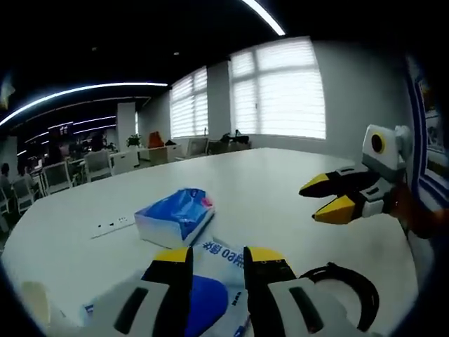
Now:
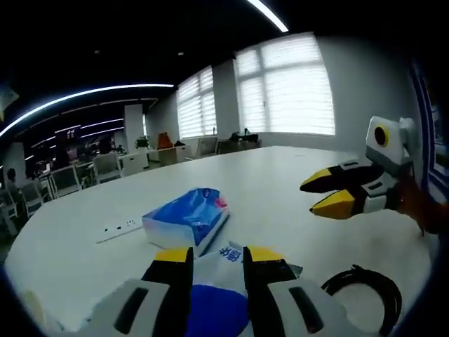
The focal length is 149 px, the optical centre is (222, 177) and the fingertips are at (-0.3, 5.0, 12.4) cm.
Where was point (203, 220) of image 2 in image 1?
[190, 217]
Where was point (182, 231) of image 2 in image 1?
[171, 227]
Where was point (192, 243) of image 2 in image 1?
[180, 238]
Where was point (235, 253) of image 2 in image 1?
[217, 247]
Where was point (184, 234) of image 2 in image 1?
[173, 230]
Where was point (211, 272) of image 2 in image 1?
[197, 264]
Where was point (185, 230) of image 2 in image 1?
[174, 226]
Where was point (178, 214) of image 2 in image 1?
[168, 211]
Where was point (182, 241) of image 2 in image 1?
[172, 237]
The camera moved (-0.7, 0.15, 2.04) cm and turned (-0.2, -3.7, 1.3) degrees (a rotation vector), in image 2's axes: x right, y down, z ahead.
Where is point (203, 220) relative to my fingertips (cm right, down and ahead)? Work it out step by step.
Same point in image 1: (190, 217)
Lens distortion: small
Without the rotation = (190, 217) rotated by (0.2, 3.7, -1.3) degrees = (201, 217)
Disparity in y = 217 − 220 = -3 px, too small to triangulate
Depth ≈ 21.0 cm
Right of the camera ≈ -2.8 cm
Down from the camera ≈ 6.3 cm
From the fingertips = (right, down, depth) − fingertips = (-2.8, 6.3, 21.0) − (-0.3, 5.0, 12.4) = (-2.5, 1.3, 8.6) cm
If I closed now, would that point be between the fingertips? no
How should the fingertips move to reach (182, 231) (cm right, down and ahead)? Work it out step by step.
Same point in image 1: (171, 227)
Lens distortion: small
Without the rotation = (171, 227) rotated by (0.2, 3.7, -1.3) degrees = (183, 226)
Disparity in y = 226 − 231 = -5 px, too small to triangulate
Depth ≈ 19.0 cm
Right of the camera ≈ -5.5 cm
Down from the camera ≈ 7.5 cm
From the fingertips = (right, down, depth) − fingertips = (-5.5, 7.5, 19.0) − (-0.3, 5.0, 12.4) = (-5.2, 2.5, 6.6) cm
If I closed now, would that point be between the fingertips? no
